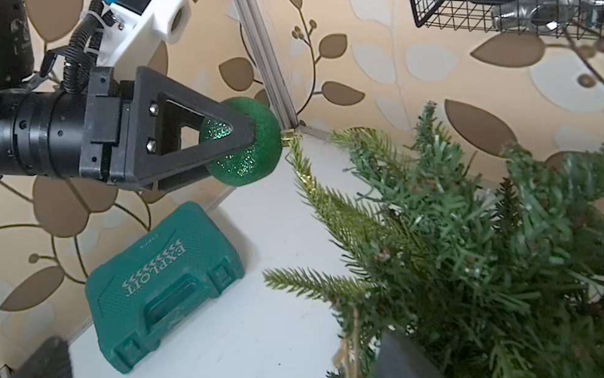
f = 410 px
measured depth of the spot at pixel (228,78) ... 86 centimetres
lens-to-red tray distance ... Not in frame
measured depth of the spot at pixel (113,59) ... 26 centimetres
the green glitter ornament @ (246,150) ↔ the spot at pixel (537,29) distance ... 25 centimetres
